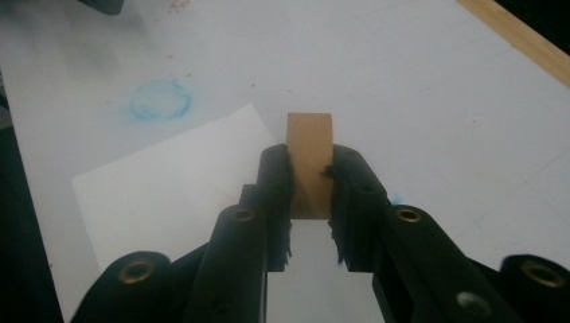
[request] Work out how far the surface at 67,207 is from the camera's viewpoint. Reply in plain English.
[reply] Measured from the camera, the surface at 67,207 is 19.5 cm away.
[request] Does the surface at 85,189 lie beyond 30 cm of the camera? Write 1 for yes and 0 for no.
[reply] 0
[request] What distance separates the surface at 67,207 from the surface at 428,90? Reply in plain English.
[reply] Going straight from the surface at 67,207 to the surface at 428,90 covers 32.3 cm.
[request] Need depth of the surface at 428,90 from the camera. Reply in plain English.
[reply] The z-distance from the camera to the surface at 428,90 is 29.3 cm.
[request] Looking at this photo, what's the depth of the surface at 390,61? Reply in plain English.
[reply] The camera is separated from the surface at 390,61 by 30.7 cm.
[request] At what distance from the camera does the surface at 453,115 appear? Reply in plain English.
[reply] The distance from the camera to the surface at 453,115 is 28.0 cm.
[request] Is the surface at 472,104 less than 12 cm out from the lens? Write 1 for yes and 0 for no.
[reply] 0
